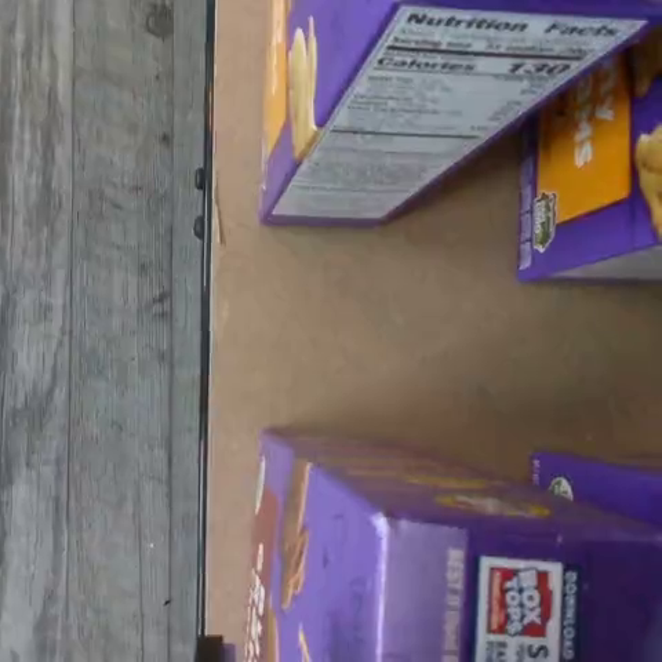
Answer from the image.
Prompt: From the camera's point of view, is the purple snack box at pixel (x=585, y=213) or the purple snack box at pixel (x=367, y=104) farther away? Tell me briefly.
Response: The purple snack box at pixel (x=585, y=213) sits farther back.

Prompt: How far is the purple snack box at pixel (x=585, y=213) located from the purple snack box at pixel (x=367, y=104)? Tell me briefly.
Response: That's roughly 13.2 cm.

